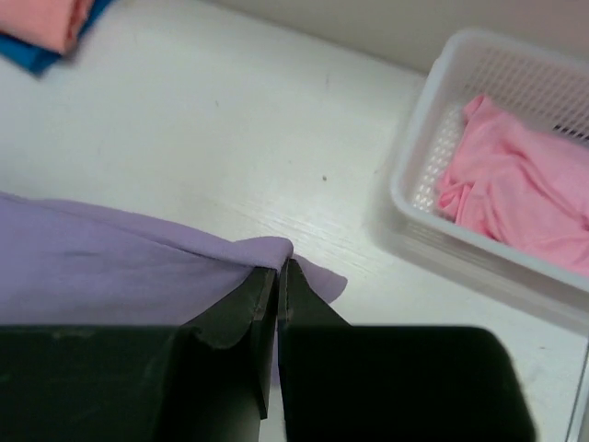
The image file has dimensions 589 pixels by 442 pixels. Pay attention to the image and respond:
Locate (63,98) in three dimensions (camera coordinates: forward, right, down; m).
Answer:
(0.580, -0.377, -0.209)

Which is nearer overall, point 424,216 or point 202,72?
point 424,216

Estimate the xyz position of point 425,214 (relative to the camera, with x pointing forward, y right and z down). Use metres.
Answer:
(0.394, 0.143, -0.014)

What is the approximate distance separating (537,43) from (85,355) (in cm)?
55.7

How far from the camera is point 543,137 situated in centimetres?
49.7

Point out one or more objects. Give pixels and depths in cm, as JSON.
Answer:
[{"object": "basket", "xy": [414, 183], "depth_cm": 49.6}, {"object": "pink shirt", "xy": [515, 199], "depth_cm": 46.8}]

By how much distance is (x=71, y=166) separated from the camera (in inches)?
21.58

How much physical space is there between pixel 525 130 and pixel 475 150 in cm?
8.0

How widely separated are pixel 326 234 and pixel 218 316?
0.420 m

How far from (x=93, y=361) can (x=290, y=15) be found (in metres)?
0.626

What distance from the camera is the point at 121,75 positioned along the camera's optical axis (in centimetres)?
58.4

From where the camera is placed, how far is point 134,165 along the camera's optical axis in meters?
0.543

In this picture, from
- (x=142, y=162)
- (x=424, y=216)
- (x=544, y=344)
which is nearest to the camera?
(x=424, y=216)

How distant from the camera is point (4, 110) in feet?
1.900

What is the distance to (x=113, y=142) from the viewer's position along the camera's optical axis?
21.83 inches

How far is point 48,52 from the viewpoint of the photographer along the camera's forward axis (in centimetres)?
58.0

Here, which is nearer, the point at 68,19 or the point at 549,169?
the point at 549,169

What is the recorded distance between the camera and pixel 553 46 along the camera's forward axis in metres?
0.425
